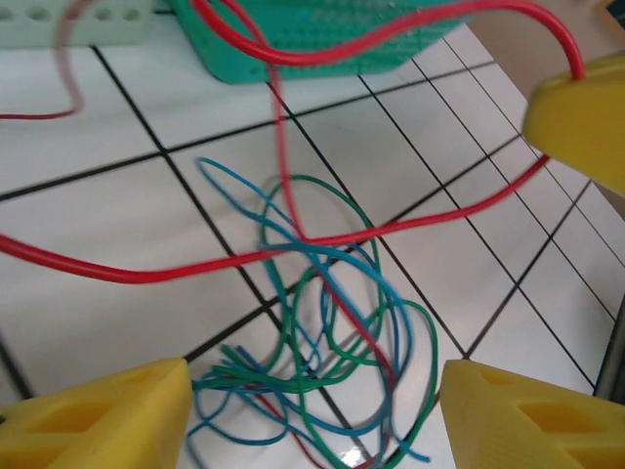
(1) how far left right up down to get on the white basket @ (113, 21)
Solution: Left: 10.9 cm / up: 8.4 cm.
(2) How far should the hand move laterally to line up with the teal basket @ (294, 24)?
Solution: Left: 1.1 cm.
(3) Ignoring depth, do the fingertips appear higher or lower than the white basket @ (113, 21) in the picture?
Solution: Lower.
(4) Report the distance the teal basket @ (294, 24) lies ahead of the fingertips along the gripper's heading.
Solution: 17.0 cm.
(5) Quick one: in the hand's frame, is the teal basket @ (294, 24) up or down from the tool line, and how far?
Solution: Up: 8.3 cm.
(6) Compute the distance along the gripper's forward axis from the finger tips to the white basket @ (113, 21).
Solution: 16.7 cm.
